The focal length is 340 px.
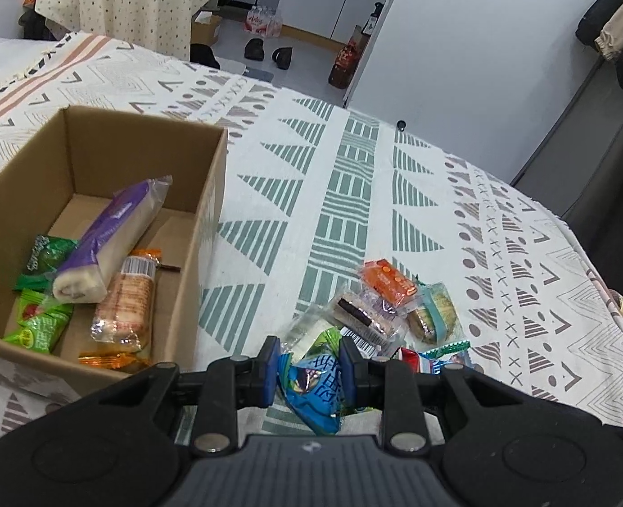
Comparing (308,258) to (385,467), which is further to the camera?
(308,258)

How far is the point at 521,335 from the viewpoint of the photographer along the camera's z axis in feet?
1.074

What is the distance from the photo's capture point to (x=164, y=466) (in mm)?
48

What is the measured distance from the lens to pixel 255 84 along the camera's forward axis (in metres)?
0.523

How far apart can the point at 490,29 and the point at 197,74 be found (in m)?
1.212

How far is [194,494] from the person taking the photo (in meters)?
0.043

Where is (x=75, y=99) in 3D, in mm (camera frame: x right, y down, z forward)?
(-368, -244, 387)

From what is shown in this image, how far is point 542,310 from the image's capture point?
14.20 inches

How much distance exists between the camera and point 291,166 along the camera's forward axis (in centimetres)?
40.0

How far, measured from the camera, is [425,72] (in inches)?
48.29

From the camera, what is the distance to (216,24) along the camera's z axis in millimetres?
1596

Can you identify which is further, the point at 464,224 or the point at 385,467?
the point at 464,224

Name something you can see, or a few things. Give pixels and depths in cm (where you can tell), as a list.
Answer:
- blue snack packet (313, 389): 12.5 cm
- open cardboard box (205, 215)
- clear-wrapped biscuit pack (126, 305)
- clear-wrapped sandwich biscuit (358, 314)
- long purple-wrapped roll (106, 242): 18.8 cm
- teal-banded cracker pack (433, 314): 28.9 cm

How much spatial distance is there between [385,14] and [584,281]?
1274 millimetres

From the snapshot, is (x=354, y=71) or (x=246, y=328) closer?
(x=246, y=328)

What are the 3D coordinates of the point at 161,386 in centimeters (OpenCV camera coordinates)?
(-4.1, 3.6, 7.9)

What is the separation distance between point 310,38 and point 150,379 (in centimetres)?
271.2

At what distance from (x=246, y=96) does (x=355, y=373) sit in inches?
19.53
